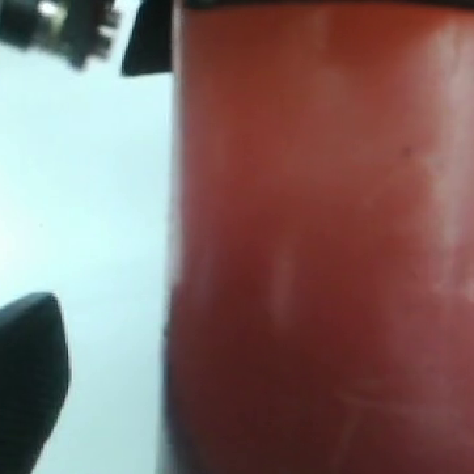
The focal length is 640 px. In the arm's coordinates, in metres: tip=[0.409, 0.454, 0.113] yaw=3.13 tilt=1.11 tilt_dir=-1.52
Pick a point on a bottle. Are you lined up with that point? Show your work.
Bottle: pixel (414, 255)
Where the gripper would land, going straight down: (328, 371)
Gap right in the image ~ 0.013 m
Gap up in the image ~ -0.014 m (as if seen from straight overhead; perspective puts the point's pixel above the landing spot)
Image right, in the arm's axes = (cos(yaw), sin(yaw)) = (cos(3.13), sin(3.13)) = (-1.000, 0.012)
Image up, in the arm's axes = (-sin(yaw), cos(yaw)) = (-0.012, -1.000)
Move = gap right * image right + gap up * image up = 0.013 * (-1.000, 0.012) + (-0.014) * (-0.012, -1.000) = (-0.013, 0.014) m
Goal = tip + move = (0.409, 0.454) + (-0.013, 0.014) = (0.396, 0.468) m
Length of the move = sqrt((-0.013)**2 + 0.014**2) = 0.019 m
Lined up (within 0.02 m)? 0.019 < 0.02, so yes
